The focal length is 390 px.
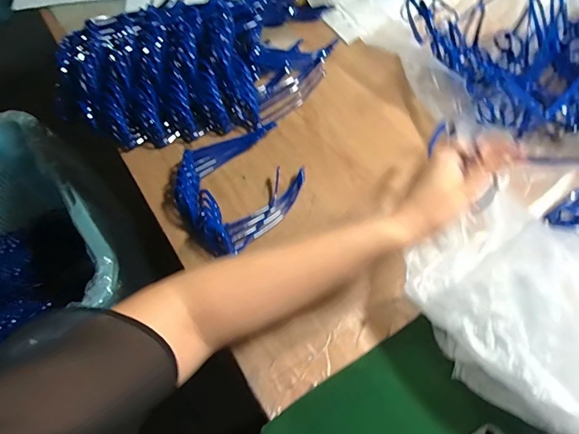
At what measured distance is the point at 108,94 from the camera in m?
0.522

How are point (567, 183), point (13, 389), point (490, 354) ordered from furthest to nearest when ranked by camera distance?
point (567, 183), point (490, 354), point (13, 389)

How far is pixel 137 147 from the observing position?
1.752 feet

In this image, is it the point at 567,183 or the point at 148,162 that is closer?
the point at 567,183

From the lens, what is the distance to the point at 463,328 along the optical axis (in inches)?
13.10

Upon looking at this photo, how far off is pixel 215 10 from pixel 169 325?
1.297 ft

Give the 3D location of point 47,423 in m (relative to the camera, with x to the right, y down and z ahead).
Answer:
(-0.131, 0.112, 0.214)

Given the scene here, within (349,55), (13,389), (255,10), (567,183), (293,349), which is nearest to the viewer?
(13,389)

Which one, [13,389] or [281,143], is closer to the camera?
[13,389]

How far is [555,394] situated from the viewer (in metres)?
0.301

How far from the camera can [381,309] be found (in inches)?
16.65

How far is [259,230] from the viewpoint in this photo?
469 millimetres

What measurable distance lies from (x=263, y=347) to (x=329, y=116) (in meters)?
0.325

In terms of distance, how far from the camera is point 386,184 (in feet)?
1.632

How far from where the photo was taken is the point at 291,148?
20.53 inches

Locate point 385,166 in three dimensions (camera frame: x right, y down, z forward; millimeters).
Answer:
(126, -66, 512)

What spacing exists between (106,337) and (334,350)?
228mm

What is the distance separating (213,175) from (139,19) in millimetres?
215

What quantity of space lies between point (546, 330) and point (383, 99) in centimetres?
37.1

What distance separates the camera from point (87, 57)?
0.494 meters

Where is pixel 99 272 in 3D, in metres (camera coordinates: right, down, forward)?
(-0.274, 0.081, 0.573)

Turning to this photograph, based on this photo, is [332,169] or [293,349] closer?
[293,349]

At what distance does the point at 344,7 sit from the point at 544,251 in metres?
0.417
